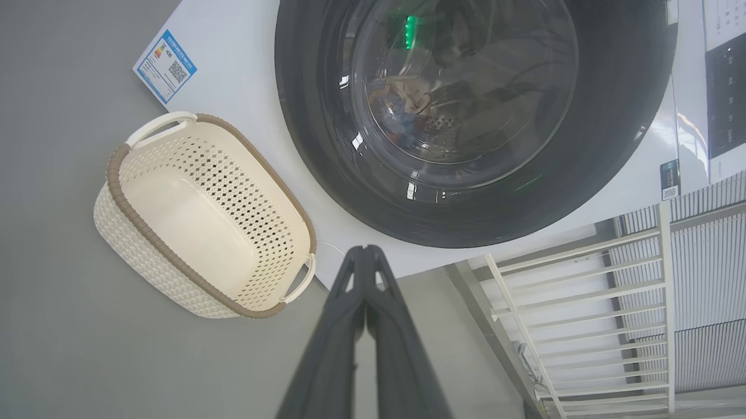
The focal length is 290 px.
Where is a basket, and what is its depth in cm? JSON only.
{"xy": [200, 219], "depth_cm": 48.9}
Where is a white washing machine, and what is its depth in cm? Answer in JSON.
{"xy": [542, 115], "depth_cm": 38.4}
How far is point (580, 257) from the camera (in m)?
1.312
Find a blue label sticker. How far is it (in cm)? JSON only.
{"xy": [166, 68], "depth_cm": 44.4}
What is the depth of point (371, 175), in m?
0.441
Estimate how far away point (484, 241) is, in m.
0.437
